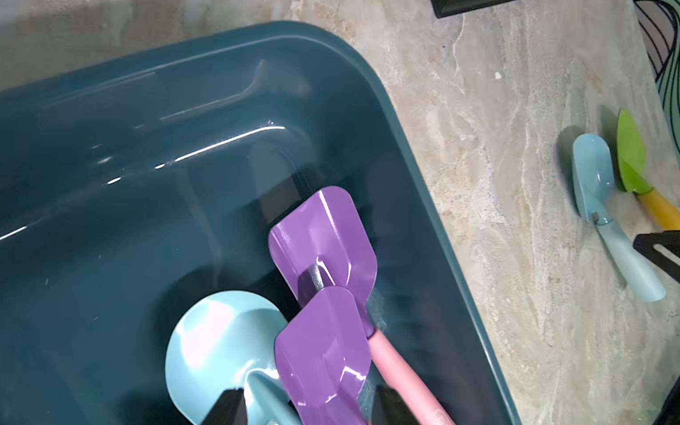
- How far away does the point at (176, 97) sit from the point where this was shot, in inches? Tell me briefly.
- From the viewpoint of this photo, the point at (176, 97) is 5.3 in away.
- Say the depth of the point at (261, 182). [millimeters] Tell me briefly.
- From the viewpoint of this photo, the point at (261, 182) is 190 mm away.
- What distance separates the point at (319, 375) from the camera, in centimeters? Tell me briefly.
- The point at (319, 375) has a depth from the camera of 17.6 cm.
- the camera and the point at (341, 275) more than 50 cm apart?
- no
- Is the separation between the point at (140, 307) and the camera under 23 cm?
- yes
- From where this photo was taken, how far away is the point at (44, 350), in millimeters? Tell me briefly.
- The range from the camera to the point at (44, 350) is 131 mm.
